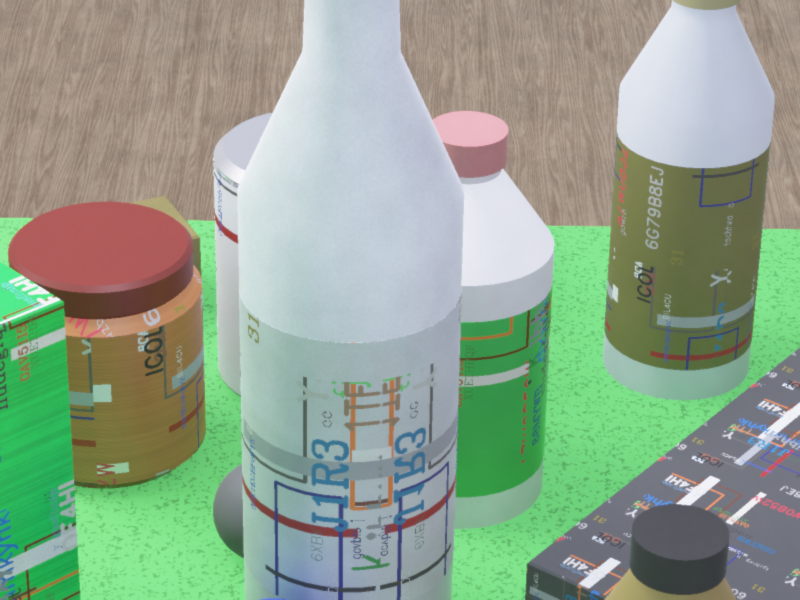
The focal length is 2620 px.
[request] Between the jar at pixel x=123, y=335 and point x=213, y=307, how much farther out is the latter?
(a) 0.167 metres
(b) 0.097 metres
[reply] a
[request] Between point x=456, y=402 and point x=553, y=389, how much farther out is the latter?
(a) 0.357 metres
(b) 0.213 metres
[reply] b
[request] Give the depth of point x=458, y=503 relative to the camera.
(a) 0.324 metres
(b) 0.577 metres
(c) 1.027 metres
[reply] c
[request] Distance of point x=130, y=331 from the lens?
(a) 1.014 metres
(b) 2.122 metres
[reply] a
[request] Estimate the camera's range to point x=699, y=261.
(a) 1.640 metres
(b) 2.481 metres
(c) 1.083 metres
[reply] c
[request] In this picture, how far from the camera is point x=719, y=33?
(a) 0.543 metres
(b) 0.280 metres
(c) 1.051 metres
[reply] c
